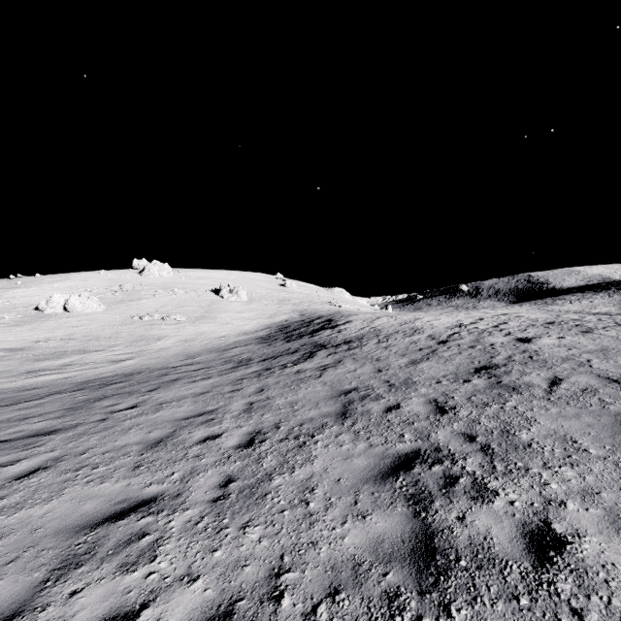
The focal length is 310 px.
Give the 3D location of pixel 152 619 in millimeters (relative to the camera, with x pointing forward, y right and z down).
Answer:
(2766, -1404, 2753)

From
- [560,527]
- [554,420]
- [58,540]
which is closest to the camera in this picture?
[560,527]

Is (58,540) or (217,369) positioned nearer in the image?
(58,540)

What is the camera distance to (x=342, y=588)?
2.85 meters

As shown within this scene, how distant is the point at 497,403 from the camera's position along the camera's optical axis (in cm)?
670

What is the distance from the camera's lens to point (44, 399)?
41.3 ft

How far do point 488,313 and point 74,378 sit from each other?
2828 centimetres

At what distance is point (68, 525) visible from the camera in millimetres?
4191

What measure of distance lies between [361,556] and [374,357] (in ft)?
33.7

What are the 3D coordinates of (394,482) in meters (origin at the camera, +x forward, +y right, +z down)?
(4.35, 1.18, 2.41)

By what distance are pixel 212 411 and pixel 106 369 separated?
15.7 metres

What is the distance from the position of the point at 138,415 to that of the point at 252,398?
10.7 feet

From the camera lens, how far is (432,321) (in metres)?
22.0

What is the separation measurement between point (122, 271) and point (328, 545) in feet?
260

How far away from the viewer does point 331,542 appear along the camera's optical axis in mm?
3410

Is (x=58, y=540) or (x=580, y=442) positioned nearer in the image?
(x=58, y=540)

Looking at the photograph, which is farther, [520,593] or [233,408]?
[233,408]

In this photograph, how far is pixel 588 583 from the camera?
2609 mm

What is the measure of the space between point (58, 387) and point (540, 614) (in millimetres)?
18842

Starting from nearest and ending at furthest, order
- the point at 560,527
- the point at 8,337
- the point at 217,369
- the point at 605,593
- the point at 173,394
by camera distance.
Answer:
1. the point at 605,593
2. the point at 560,527
3. the point at 173,394
4. the point at 217,369
5. the point at 8,337

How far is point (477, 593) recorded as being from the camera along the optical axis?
8.68 feet

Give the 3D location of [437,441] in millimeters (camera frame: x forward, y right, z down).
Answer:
(5379, 2194, 2261)

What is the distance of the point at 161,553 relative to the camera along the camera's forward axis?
11.6 feet
